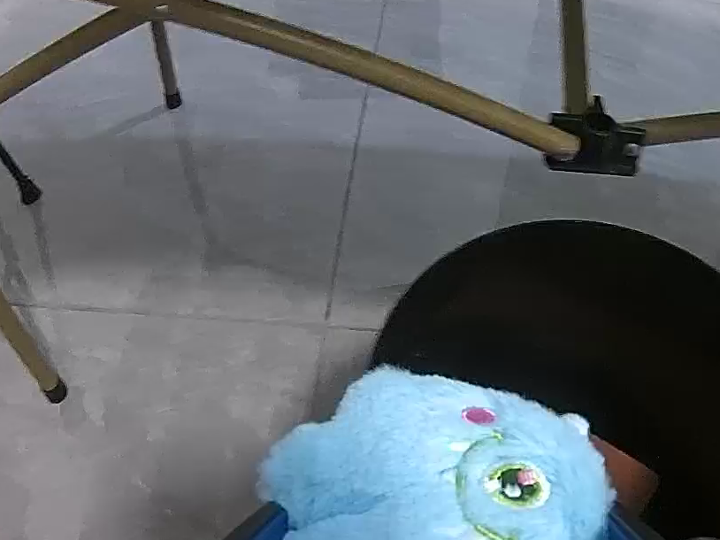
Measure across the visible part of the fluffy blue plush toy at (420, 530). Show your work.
Real size ≈ 6.5 cm
Endpoints: (290, 530), (605, 530)
Size in the image = 605 - 290 = 315 px
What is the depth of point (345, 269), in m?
0.637
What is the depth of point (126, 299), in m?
0.597
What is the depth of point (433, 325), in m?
0.332
